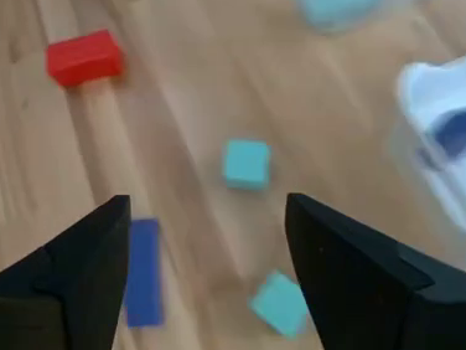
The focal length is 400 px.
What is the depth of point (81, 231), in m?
0.082
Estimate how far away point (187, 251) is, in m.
0.303
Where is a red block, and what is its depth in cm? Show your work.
Position in the image: (86, 57)
Opposite edges: (47, 68), (119, 50)
Span in the image = √((119 − 47)² + (68 − 50)²) = 74 px
Real span ≈ 6.5 cm
Depth = focal length × real span / span in the image = 400 × 6.5 / 74 = 35.1 cm
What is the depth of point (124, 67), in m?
0.369
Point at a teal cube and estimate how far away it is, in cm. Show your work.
Position in the image: (246, 166)
Opposite edges: (244, 187), (248, 140)
Span in the image = √((248 − 244)² + (187 − 140)²) = 47 px
Real span ≈ 3.4 cm
Depth = focal length × real span / span in the image = 400 × 3.4 / 47 = 28.9 cm
